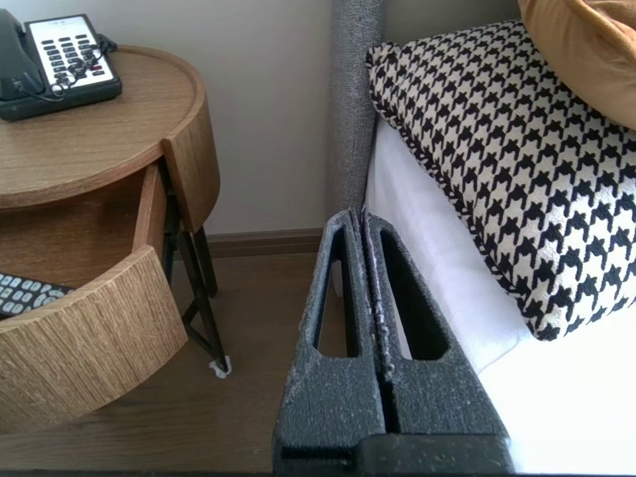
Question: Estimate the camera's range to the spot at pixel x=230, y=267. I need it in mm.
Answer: The depth is 1126 mm.

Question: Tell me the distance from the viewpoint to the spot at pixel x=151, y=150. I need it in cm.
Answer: The spot at pixel x=151, y=150 sits about 50.5 cm away.

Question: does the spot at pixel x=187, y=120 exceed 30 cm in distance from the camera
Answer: Yep

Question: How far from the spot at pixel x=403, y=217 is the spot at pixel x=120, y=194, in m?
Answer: Estimated: 0.386 m.

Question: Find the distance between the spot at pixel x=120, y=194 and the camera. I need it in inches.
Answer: 23.1 in or so.

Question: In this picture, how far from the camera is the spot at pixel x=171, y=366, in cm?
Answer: I'd say 93.8 cm.

